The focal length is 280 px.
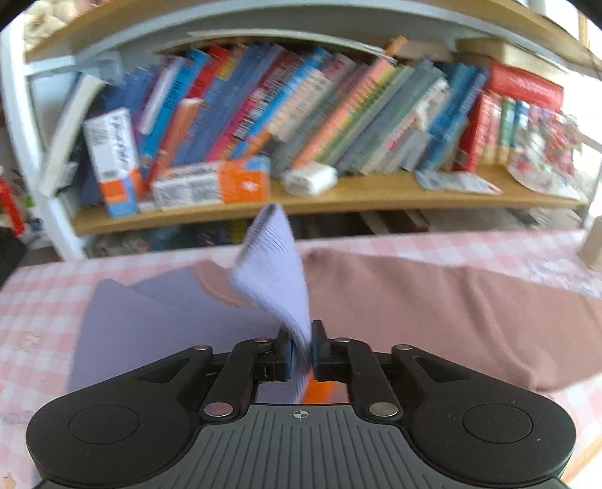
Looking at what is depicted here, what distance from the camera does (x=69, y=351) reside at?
22.1cm

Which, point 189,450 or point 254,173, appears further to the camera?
point 254,173

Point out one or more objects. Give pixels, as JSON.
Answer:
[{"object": "lilac knit sleeve", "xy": [275, 278]}]

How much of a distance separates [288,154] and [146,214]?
0.211m

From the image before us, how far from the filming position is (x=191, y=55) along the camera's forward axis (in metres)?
0.267

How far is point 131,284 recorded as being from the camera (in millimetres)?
305

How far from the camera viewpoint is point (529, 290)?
266mm

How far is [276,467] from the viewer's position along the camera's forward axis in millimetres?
43

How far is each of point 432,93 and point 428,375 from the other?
0.394 metres

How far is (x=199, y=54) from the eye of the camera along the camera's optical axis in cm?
26.6

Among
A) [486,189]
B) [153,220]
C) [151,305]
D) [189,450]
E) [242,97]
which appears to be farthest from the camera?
[486,189]

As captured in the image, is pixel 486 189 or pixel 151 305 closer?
pixel 151 305

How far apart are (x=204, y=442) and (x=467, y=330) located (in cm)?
25.1

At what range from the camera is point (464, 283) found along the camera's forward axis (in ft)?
0.934

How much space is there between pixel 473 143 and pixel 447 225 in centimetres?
15.4

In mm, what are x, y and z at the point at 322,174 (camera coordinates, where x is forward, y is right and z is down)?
(364, 27, -113)

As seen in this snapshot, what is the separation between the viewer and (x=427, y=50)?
1.140 ft

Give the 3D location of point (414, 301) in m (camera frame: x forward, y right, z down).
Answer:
(0.260, 0.110, 0.041)
